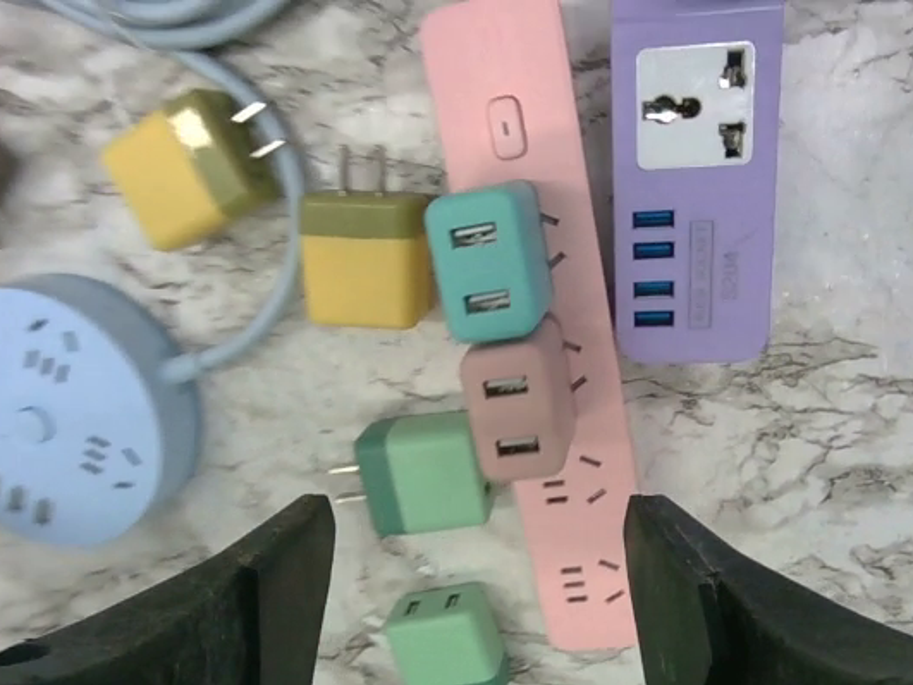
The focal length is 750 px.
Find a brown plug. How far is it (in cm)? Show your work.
Pixel: (516, 410)
Opposite edges: (510, 341), (541, 477)
Apparent size = sqrt((541 - 510)^2 + (477 - 341)^2) = 139 px
Real size: about 4.1 cm
Depth = focal length * real size / apparent size = 750 * 4.1 / 139 = 22.1 cm
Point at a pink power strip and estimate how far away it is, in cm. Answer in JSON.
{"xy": [513, 86], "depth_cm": 22.5}
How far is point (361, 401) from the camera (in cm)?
29.7
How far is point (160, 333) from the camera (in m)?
0.295
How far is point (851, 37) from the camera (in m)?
0.233
